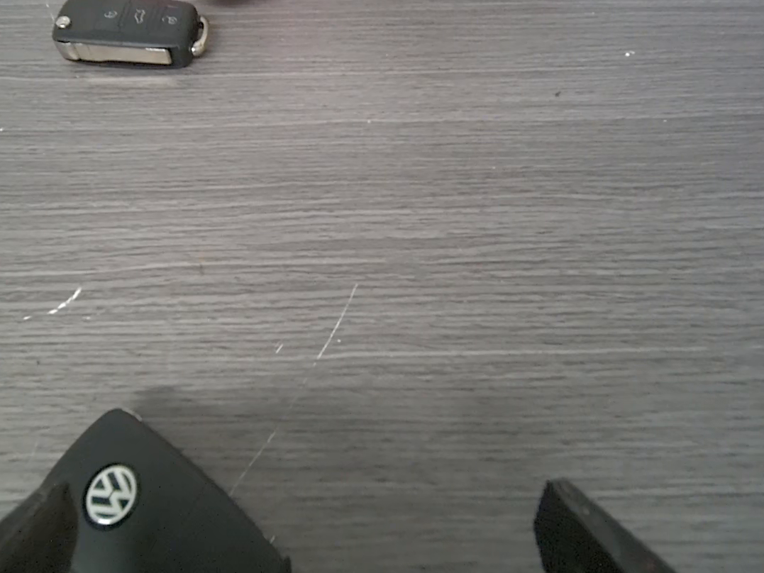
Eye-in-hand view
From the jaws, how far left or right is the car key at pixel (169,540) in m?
left by 0.037
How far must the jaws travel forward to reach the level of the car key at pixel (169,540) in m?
0.009
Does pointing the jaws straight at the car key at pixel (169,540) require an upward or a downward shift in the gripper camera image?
down
